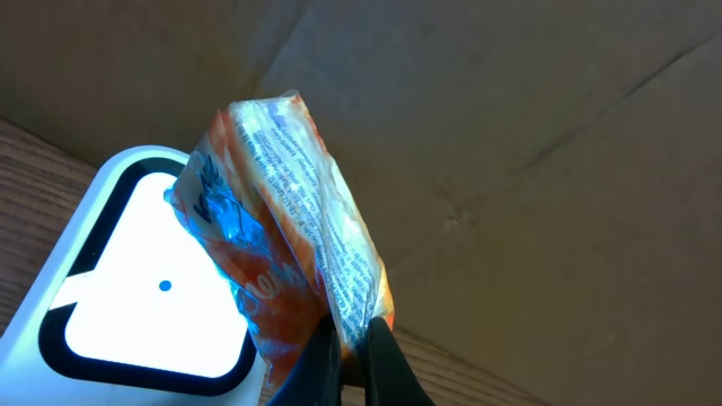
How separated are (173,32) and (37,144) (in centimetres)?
11.4

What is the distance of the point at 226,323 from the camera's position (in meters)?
0.145

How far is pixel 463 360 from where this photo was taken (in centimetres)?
32.6

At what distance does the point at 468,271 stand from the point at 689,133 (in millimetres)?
145

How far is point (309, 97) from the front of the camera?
0.624 feet

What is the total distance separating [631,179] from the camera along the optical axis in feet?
0.658

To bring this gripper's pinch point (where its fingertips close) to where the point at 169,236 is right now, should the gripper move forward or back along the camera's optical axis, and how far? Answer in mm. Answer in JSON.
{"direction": "forward", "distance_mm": 48}

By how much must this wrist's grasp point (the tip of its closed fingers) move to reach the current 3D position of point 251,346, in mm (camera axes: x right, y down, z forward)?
(-43, 24, 53)

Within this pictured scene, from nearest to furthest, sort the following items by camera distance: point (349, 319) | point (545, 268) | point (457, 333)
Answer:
1. point (349, 319)
2. point (545, 268)
3. point (457, 333)

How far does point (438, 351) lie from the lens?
12.36 inches

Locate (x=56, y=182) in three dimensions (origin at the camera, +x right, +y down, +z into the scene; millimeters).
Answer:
(-171, -11, 206)

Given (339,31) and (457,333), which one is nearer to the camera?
(339,31)

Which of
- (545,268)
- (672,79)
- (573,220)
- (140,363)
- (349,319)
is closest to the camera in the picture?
(349,319)

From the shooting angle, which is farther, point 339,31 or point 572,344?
point 572,344

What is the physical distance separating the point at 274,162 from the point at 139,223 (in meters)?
0.080

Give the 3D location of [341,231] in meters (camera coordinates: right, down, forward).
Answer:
(-0.004, 0.008, 0.093)

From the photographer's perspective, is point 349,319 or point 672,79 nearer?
point 349,319

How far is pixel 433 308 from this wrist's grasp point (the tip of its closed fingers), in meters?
0.216

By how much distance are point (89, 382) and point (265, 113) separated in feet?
0.342

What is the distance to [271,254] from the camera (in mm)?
95

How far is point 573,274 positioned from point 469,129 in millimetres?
143

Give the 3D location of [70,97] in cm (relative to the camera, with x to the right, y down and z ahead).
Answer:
(-16.3, -5.9, 20.6)

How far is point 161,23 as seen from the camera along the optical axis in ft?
0.574

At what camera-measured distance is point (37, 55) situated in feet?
0.634

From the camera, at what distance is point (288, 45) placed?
17.5 cm

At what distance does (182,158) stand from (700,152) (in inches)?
9.91

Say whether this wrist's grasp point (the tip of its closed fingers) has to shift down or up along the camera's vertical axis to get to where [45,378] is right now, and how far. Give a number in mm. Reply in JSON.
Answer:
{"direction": "down", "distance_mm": 19}
